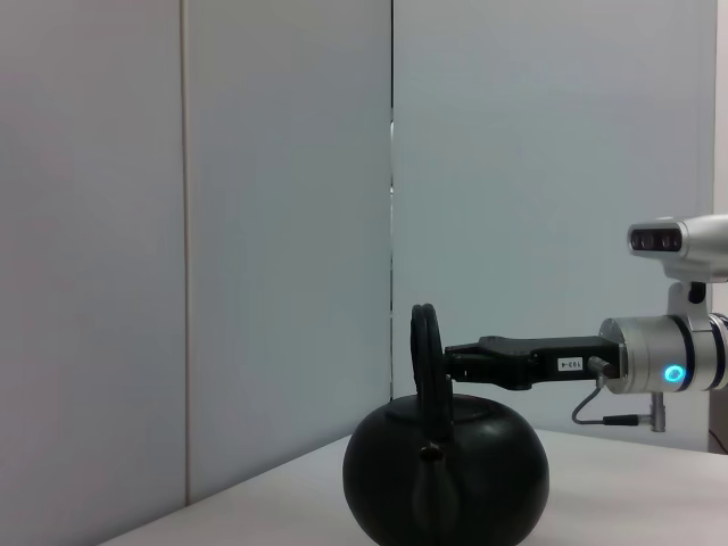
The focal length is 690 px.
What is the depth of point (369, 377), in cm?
92.3
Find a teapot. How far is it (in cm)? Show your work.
Location: (446, 469)
Edge pixels: (355, 516), (495, 401)
Span in the image = √((495 - 355)² + (516 - 401)²) = 181 px
True span ≈ 12.8 cm
Depth = focal length × true span / span in the image = 690 × 12.8 / 181 = 48.8 cm
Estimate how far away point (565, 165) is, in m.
0.853
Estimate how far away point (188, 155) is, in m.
0.629
